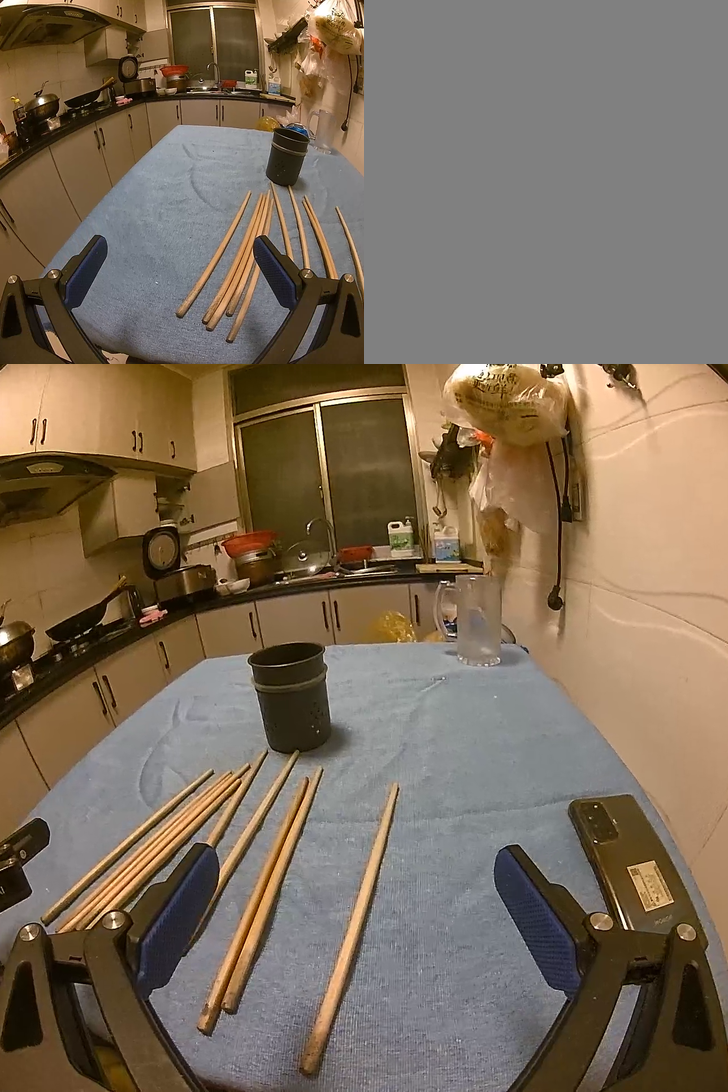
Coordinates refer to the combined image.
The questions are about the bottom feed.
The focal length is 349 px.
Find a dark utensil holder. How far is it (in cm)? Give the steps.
Position in the image: (291, 697)
Opposite edges: (258, 703), (327, 692)
Apparent size = sqrt((327 - 258)**2 + (703 - 692)**2) = 70 px
True size ~ 7.1 cm
Distance = focal length * true size / apparent size = 349 * 7.1 / 70 = 35.4 cm
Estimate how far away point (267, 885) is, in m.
0.217
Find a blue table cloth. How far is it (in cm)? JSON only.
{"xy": [447, 753], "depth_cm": 34.3}
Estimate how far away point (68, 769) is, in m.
0.846
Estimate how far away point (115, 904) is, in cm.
19.4
